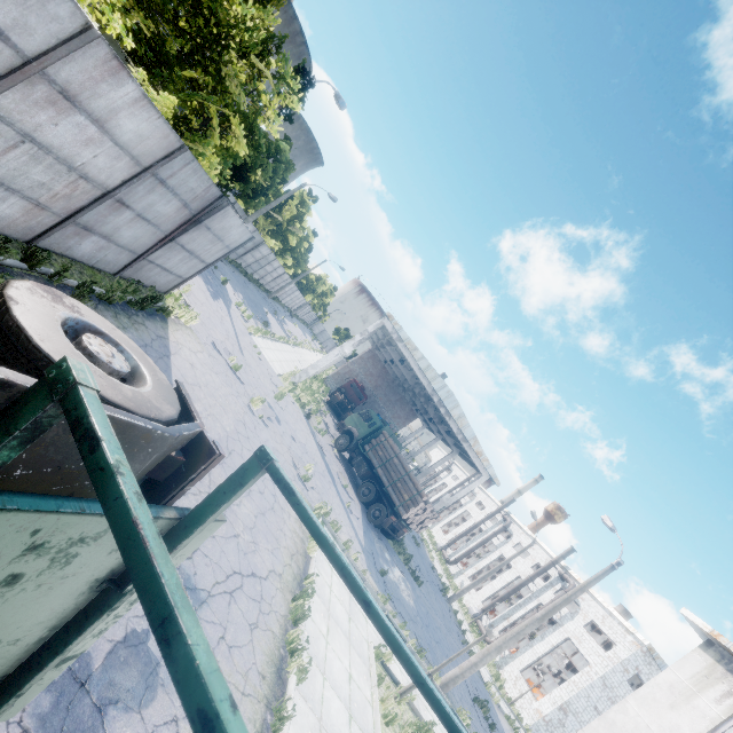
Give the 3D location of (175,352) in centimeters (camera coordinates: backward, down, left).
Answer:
(-1085, -42, 565)

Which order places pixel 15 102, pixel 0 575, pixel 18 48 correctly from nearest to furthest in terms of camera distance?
pixel 0 575, pixel 18 48, pixel 15 102

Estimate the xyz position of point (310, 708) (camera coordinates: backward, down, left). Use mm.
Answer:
(-6805, 6347, 1031)

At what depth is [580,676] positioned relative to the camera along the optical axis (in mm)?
28297

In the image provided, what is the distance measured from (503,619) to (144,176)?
4518 centimetres

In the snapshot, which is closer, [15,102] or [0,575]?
[0,575]

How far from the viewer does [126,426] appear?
1.97m

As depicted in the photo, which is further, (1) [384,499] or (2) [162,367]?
(1) [384,499]

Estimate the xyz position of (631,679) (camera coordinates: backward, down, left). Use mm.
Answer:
(-40719, 34802, -29457)

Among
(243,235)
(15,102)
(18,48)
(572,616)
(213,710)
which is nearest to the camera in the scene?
(213,710)

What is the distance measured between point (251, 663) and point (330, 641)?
3482 mm

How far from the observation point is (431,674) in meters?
9.93

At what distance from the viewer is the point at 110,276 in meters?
9.92

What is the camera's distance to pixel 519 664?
31781mm

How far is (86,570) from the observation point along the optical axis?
2.11 m

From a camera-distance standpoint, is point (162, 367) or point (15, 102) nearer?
point (15, 102)

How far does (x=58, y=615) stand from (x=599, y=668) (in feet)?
128

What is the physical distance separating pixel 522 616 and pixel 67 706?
42.7 metres

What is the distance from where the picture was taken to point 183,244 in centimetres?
1080

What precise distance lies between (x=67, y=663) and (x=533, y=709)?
125 ft

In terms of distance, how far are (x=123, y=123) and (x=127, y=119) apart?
0.10 metres

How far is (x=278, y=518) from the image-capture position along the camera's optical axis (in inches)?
412

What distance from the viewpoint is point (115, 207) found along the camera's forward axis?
8086 mm
